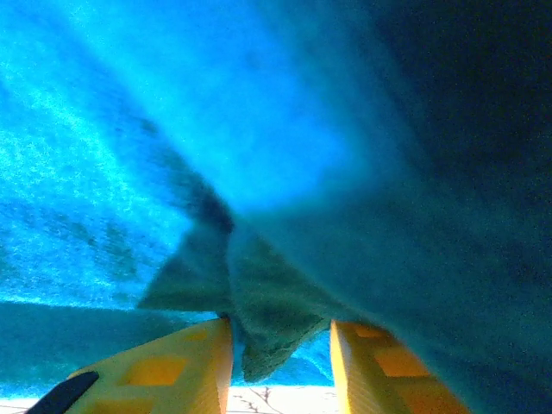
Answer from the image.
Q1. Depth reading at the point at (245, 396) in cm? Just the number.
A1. 10.9

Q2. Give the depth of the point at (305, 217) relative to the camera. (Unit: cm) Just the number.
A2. 7.0

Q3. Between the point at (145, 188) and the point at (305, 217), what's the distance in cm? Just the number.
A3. 3.3

